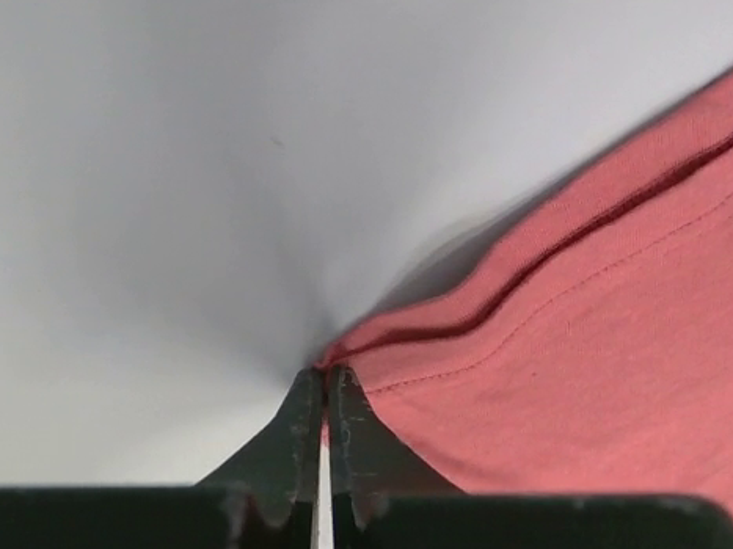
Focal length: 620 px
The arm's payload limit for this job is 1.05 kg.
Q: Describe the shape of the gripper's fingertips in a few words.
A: Tapered, narrowing toward the tips
Q: Any idea how far the surface at (123, 471) is from the pink-red shirt at pixel (641, 336), in metres? Use a full sentence.
A: The distance of the surface at (123, 471) from the pink-red shirt at pixel (641, 336) is about 0.149 m.
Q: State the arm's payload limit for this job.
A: 1.05 kg
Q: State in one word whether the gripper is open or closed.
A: Closed
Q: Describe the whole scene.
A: A dark two-fingered gripper at the bottom of the view is pinching the corner of a pinkish-red piece of fabric. The fabric has a stitched hem and extends to the right over a plain, pale grey-white surface. Soft shadows fall on the surface around the gripper and along the edge of the cloth.
Q: Identify whichever of the pink-red shirt at pixel (641, 336) and the surface at (603, 119) lies farther from the camera. Use a full sentence.
A: Of the pink-red shirt at pixel (641, 336) and the surface at (603, 119), the one sitting further away is the pink-red shirt at pixel (641, 336).
